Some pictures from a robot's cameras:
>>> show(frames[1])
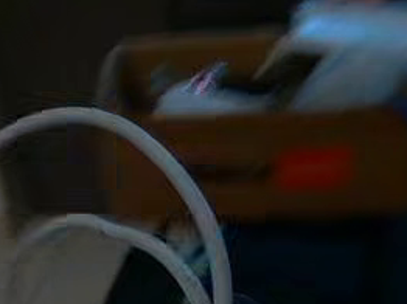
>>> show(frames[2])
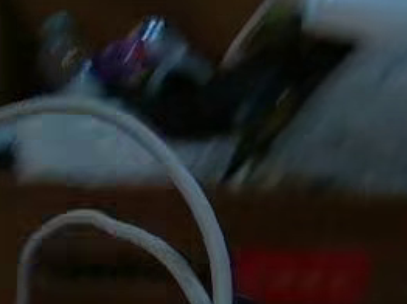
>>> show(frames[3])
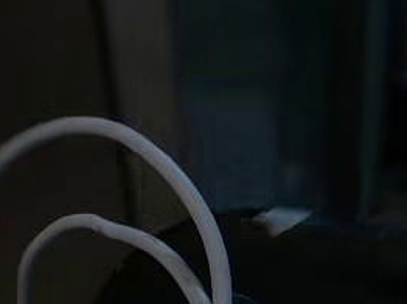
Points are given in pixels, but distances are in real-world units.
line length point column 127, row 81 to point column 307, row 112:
474 millimetres.
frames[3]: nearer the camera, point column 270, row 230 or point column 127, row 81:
Point column 270, row 230.
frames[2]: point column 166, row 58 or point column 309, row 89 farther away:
Point column 166, row 58.
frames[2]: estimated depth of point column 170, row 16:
669 millimetres.
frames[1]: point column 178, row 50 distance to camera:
1063 millimetres.
